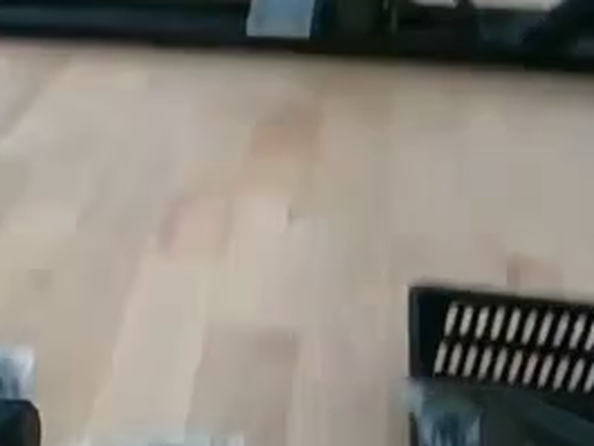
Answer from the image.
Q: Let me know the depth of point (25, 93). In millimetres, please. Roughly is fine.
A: ~533mm
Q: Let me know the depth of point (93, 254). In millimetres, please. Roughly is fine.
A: ~410mm
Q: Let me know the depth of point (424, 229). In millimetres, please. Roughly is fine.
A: ~444mm
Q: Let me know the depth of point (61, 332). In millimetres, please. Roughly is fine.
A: ~364mm
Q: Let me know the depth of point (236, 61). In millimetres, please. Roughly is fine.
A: ~579mm
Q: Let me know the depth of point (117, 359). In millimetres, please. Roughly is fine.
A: ~354mm
